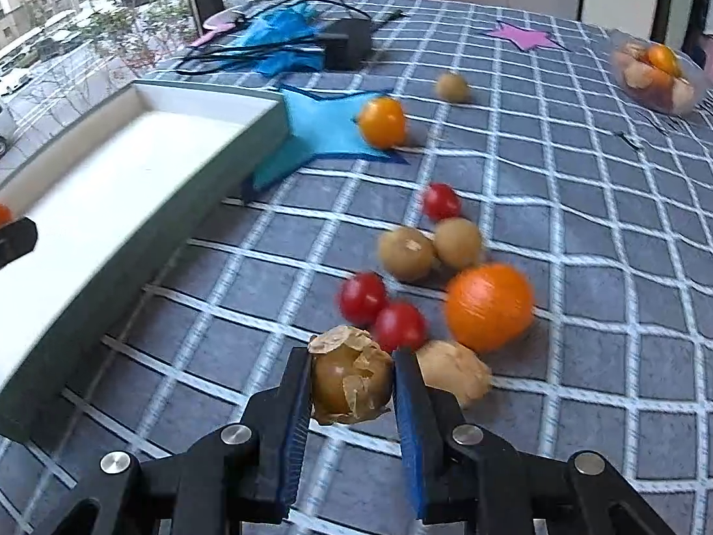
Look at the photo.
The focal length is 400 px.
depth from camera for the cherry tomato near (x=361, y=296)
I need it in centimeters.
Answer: It's 17.3 centimeters away.
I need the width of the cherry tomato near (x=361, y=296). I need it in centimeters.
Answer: That'd be about 2.0 centimeters.
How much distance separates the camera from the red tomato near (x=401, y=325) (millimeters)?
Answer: Roughly 161 millimeters from the viewpoint.
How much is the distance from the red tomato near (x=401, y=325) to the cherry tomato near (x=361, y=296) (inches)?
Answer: Just about 0.9 inches.
